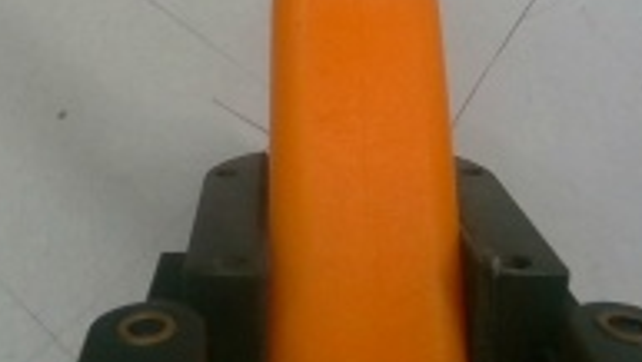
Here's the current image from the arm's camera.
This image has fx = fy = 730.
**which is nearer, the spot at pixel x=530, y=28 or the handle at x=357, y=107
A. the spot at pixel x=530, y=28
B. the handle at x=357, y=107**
B

